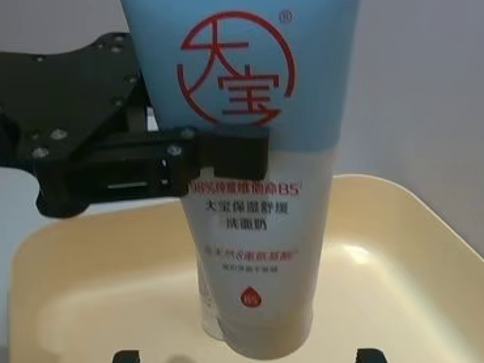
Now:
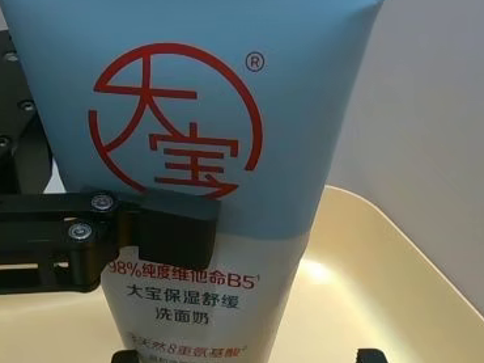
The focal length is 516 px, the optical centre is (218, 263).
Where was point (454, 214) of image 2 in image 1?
[478, 192]
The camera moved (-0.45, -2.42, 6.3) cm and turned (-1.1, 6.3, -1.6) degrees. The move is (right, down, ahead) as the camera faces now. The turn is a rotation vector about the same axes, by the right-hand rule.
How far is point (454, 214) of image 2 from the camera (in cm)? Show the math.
Same point in image 1: (478, 192)
Lens distortion: small
Without the rotation = (478, 192) rotated by (1.1, -6.3, 1.6) degrees = (413, 192)
Shift in x = 413 − 454 = -41 px
Pixels from centre = 413 − 218 = 195 px
Depth = (focal length × move right − pixels from centre × move ahead) ÷ shift = (516 × (-0.45) − 195 × 6.3) ÷ (-41) = (-232.2 − 1228.5) ÷ (-41) = -1460.7 ÷ (-41) = 35.6 cm
